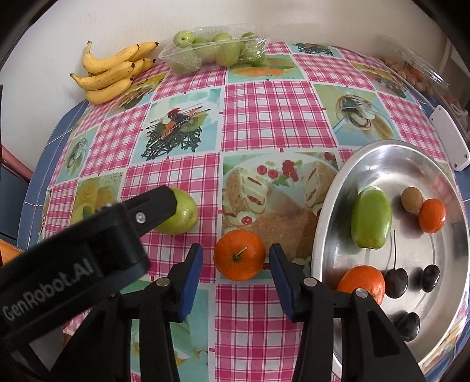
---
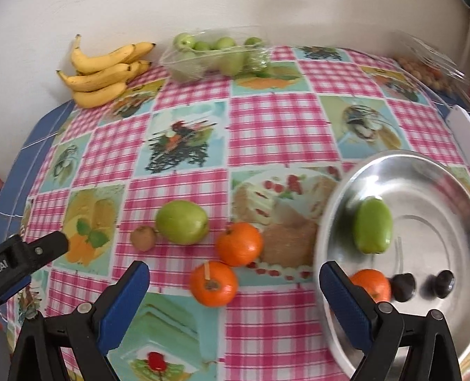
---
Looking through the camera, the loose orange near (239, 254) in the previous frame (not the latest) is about 11.4 centimeters away.
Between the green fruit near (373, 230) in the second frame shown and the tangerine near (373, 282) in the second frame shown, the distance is 4.2 centimeters.
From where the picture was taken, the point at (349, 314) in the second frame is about 6.9 centimeters away.
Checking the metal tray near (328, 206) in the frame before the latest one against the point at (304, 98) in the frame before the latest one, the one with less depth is the metal tray near (328, 206) in the frame before the latest one.
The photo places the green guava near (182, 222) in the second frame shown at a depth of 16.7 centimeters.
